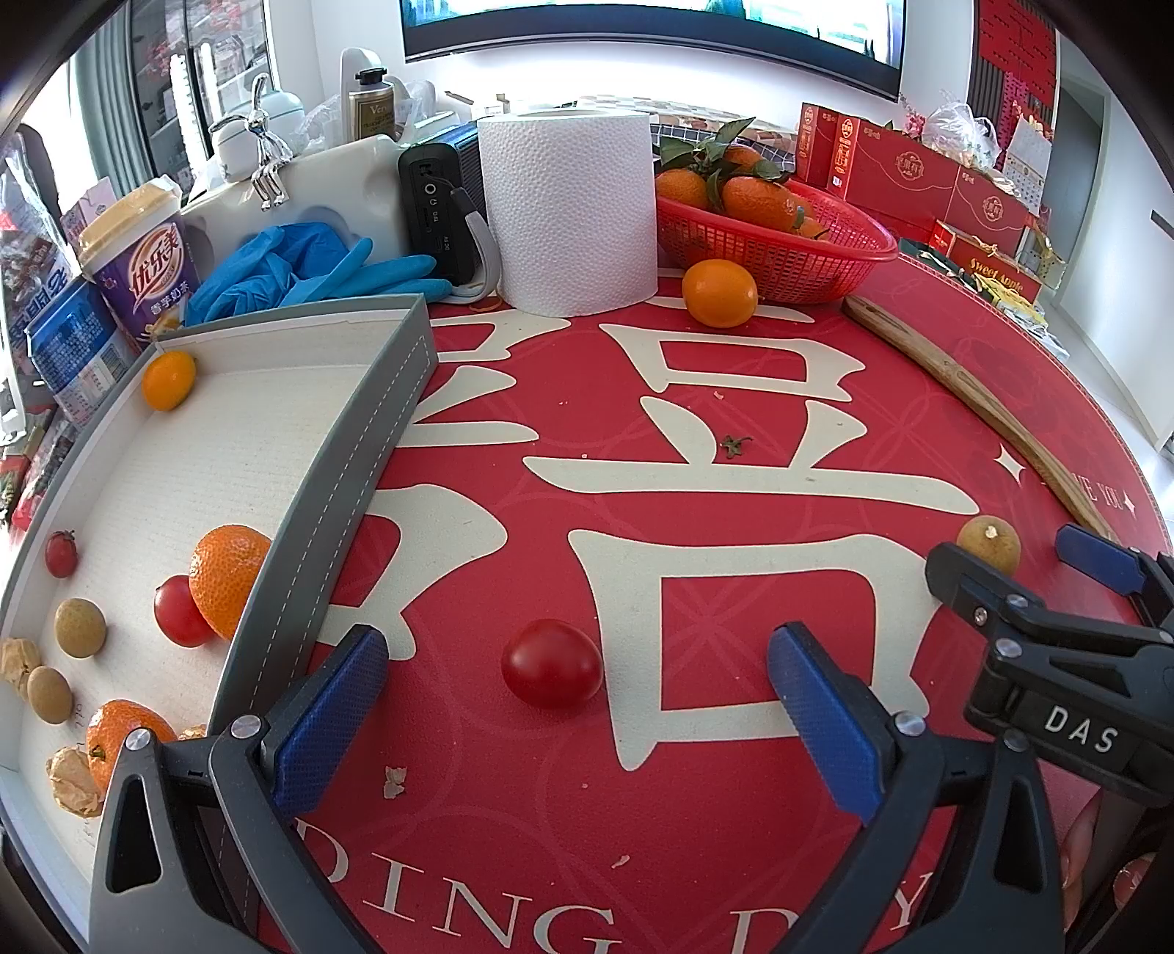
[request] If the gripper were directly over the orange at pixel column 230, row 555 but should be over the long wooden strip, which way should it shift to correct the error, right or left?
[reply] right
[request] Would choosing the orange at pixel column 230, row 555 be an error if the request was for whichever of the orange at pixel column 230, row 555 and the cherry tomato at pixel column 552, row 664 is further right in the image?
[reply] yes
[request] Would the lens need a longer focus distance for the orange at pixel column 230, row 555 than for the long wooden strip?
[reply] no
[request] For a person standing opposite the camera and facing it, which side of the cherry tomato at pixel column 552, row 664 is the long wooden strip on from their point of view, left or right?
[reply] left
[request] With a dark bar growing down from the image's top, would the long wooden strip stay uncovered longer than the orange at pixel column 230, row 555?
[reply] no
